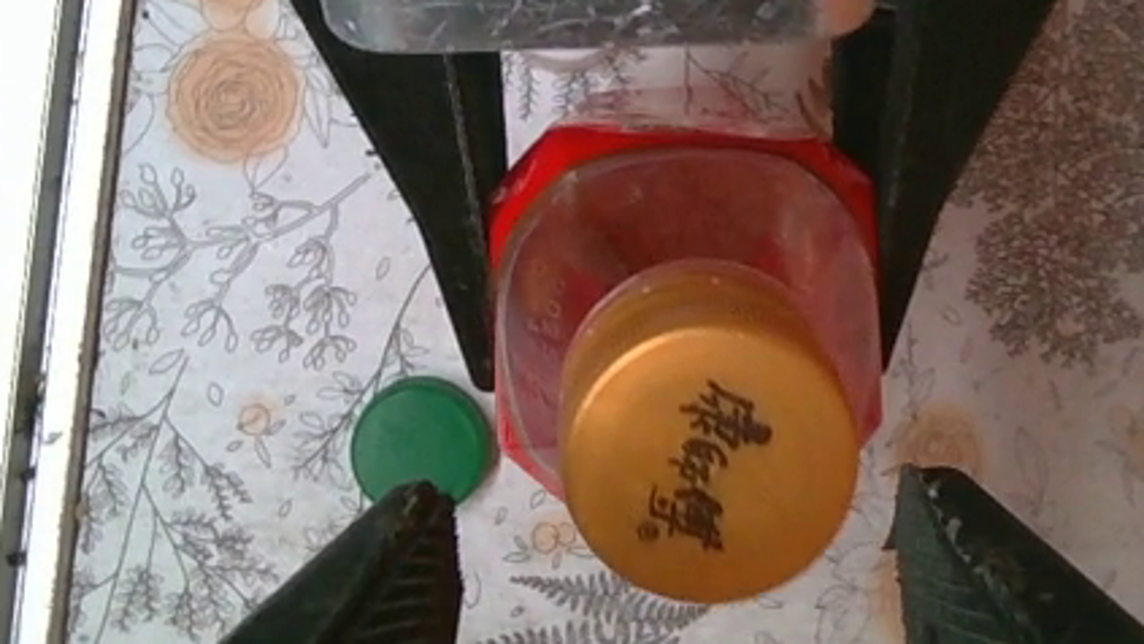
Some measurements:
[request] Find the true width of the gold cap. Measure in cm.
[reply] 2.8
